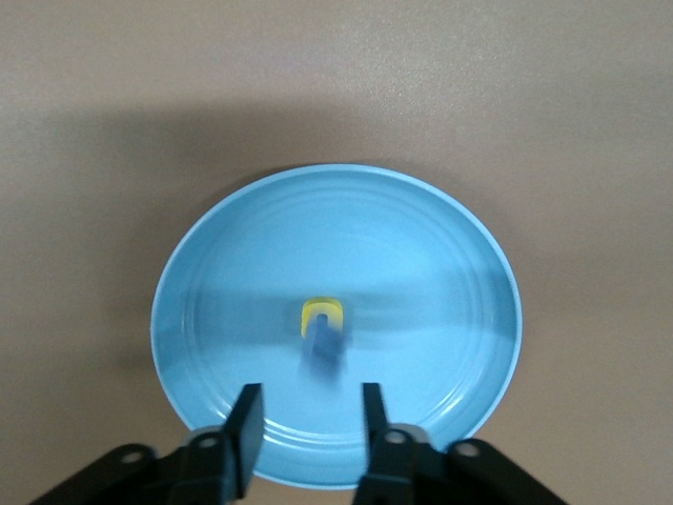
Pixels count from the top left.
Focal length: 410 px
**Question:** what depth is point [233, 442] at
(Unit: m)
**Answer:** 0.120

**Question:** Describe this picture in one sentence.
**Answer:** Two black gripper fingers reach toward a round blue plate on a plain beige surface, with a small yellow and blue object on or above the plate.

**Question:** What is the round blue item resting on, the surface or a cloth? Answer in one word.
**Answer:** Surface

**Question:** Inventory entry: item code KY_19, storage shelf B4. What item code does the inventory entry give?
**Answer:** KY_19

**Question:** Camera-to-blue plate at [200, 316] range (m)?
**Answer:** 0.226

